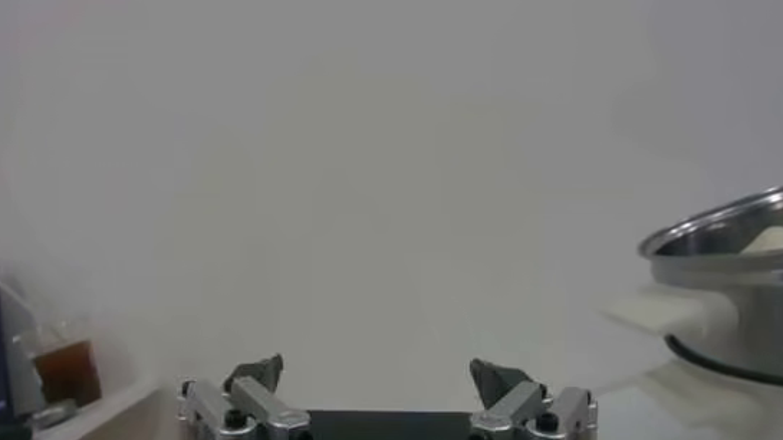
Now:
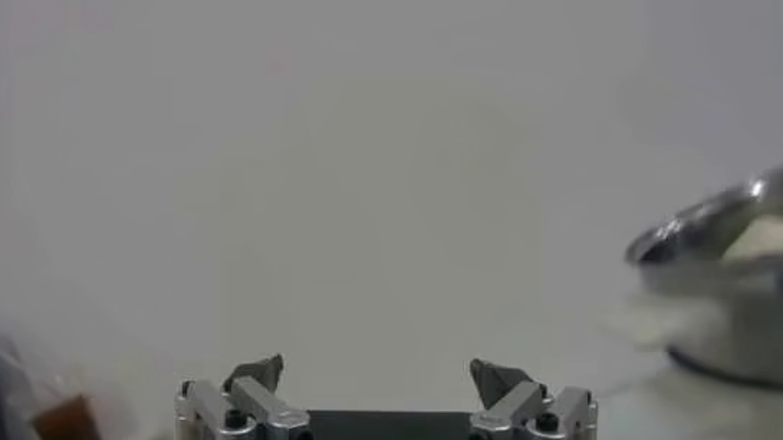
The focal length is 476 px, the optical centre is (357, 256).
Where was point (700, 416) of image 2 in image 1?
[697, 405]
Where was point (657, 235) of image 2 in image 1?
[671, 233]
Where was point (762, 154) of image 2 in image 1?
[781, 170]
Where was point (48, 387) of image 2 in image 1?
[53, 330]
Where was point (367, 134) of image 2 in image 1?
[391, 111]
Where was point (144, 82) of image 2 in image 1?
[174, 37]
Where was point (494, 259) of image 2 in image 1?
[504, 248]
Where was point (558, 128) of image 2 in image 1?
[581, 124]
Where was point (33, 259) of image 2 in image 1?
[48, 203]
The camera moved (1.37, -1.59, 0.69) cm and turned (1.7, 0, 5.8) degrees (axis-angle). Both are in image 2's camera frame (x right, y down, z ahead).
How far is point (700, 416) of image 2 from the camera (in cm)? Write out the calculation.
Same point in image 1: (697, 405)
Lens distortion: small
With the camera's turn undone = (697, 405) rotated by (-1.7, 0, -5.8) degrees = (714, 385)
Disparity in y = 385 - 416 = -31 px
Pixels from centre = 385 - 256 = 129 px
Depth = (focal length * move down - pixels from centre * move ahead) / disparity = (476 * (-1.59) - 129 * 0.69) / (-31) = (-756.84 - 89.01) / (-31) = -845.85 / (-31) = 27.3 cm
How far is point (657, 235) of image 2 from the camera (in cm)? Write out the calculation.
Same point in image 1: (671, 233)
Lens distortion: small
With the camera's turn undone = (671, 233) rotated by (-1.7, 0, -5.8) degrees = (667, 216)
Disparity in y = 216 - 235 = -19 px
Pixels from centre = 216 - 256 = -40 px
Depth = (focal length * move down - pixels from centre * move ahead) / disparity = (476 * (-1.59) - (-40) * 0.69) / (-19) = (-756.84 - (-27.6)) / (-19) = -729.24 / (-19) = 38.4 cm
